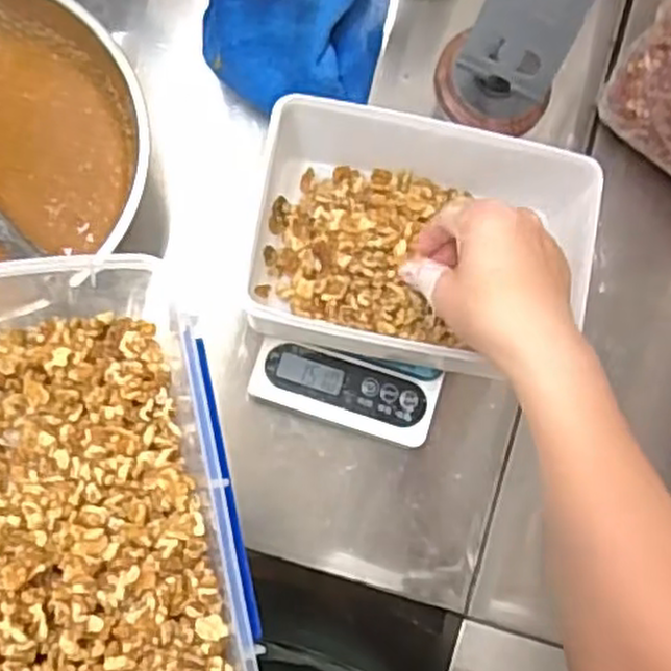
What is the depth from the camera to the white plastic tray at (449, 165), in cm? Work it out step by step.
Opposite edges: (257, 211), (590, 274)
Physical size parallel to the image plane ≈ 23.0 cm
Size in pixels = √((590 - 257)² + (274 - 211)²) = 339 px
Focal length ≈ 770 px
Distance from the camera = focal length · physical size / size in pixels = 770 · 23.0 / 339 = 52.2 cm
